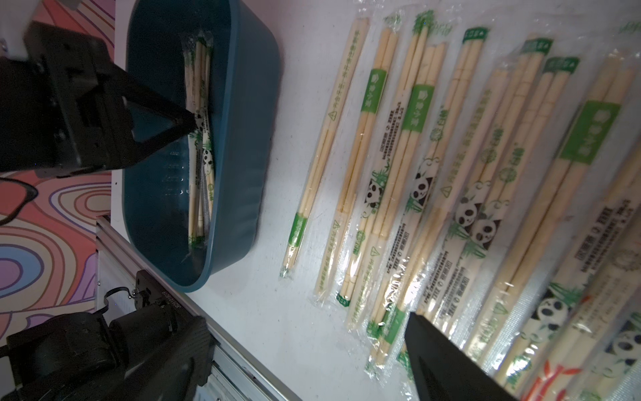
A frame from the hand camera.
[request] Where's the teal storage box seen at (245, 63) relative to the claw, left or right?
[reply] left
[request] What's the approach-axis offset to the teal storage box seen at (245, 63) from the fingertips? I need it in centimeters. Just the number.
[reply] 12.2
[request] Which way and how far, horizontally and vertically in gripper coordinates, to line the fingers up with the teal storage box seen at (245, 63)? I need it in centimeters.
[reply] 4.9 left / 9.8 up
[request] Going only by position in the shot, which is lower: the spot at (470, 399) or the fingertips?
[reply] the spot at (470, 399)
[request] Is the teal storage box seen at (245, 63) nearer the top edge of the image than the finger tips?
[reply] yes
